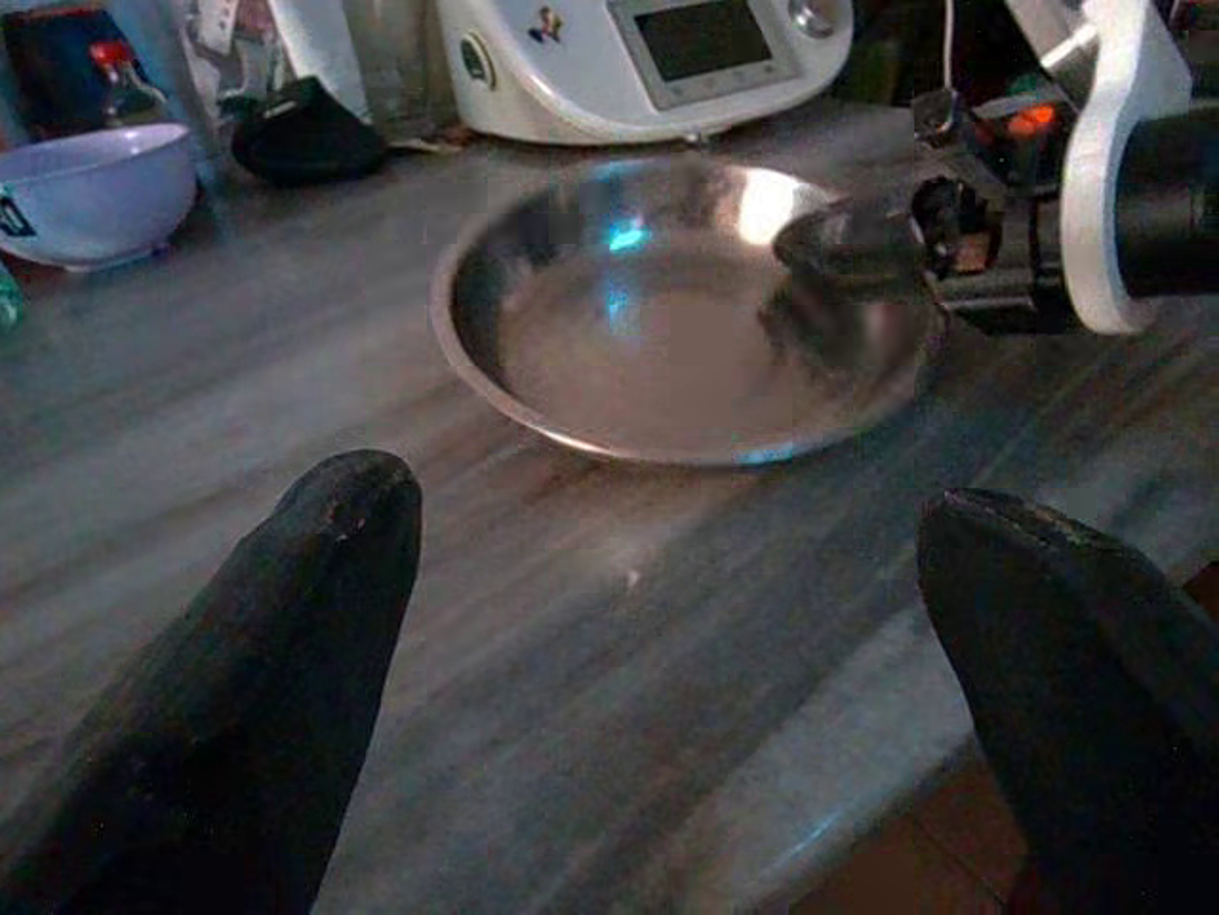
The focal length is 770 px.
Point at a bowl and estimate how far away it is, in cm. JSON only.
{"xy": [619, 309], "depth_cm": 29.4}
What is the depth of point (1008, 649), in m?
0.080
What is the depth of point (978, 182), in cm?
21.0
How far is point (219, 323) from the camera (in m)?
0.361
